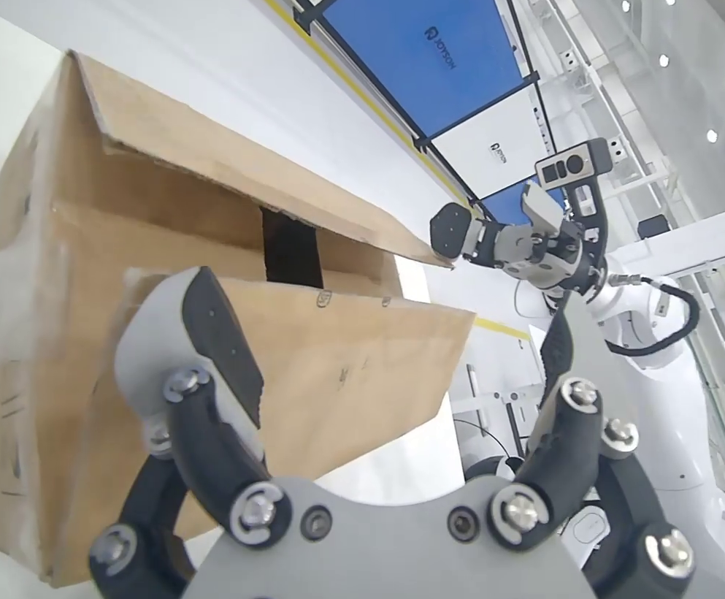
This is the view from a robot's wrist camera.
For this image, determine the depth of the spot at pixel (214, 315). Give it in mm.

104 mm

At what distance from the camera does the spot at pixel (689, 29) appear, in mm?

3769 mm

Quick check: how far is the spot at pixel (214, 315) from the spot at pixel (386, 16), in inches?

104.0 in

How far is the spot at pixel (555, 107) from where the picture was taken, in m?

4.862 m

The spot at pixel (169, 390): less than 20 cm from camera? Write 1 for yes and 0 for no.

1

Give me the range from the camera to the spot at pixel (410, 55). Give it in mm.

2318 mm

